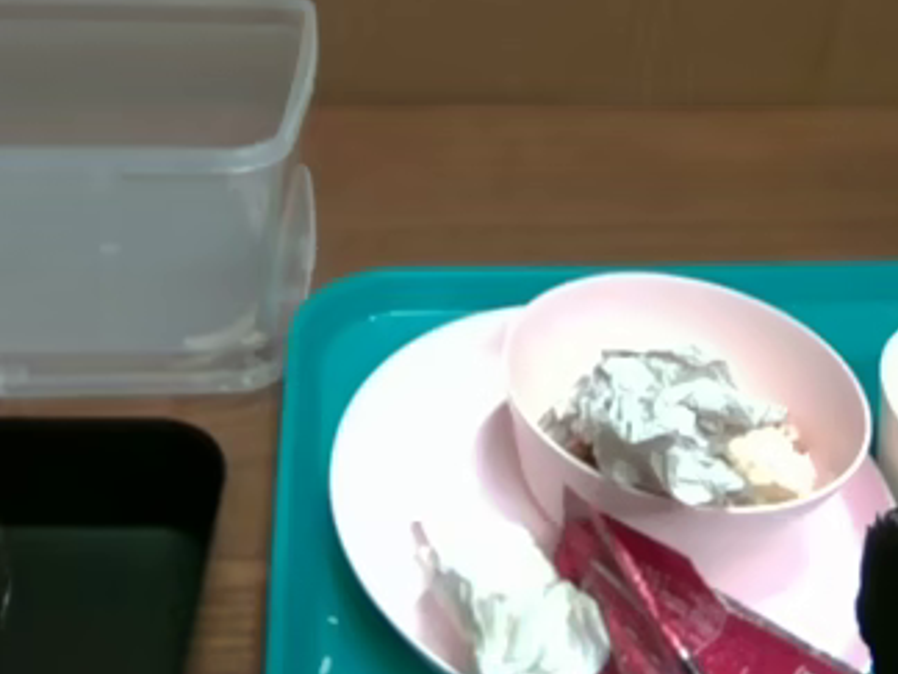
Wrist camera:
Between the plate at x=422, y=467 and the teal tray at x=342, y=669, the end-of-arm tool is nearest to the teal tray.
In gripper coordinates, the offset from the fingertips to the red wrapper is 7.0 cm to the right, 13.2 cm down and 8.8 cm forward.
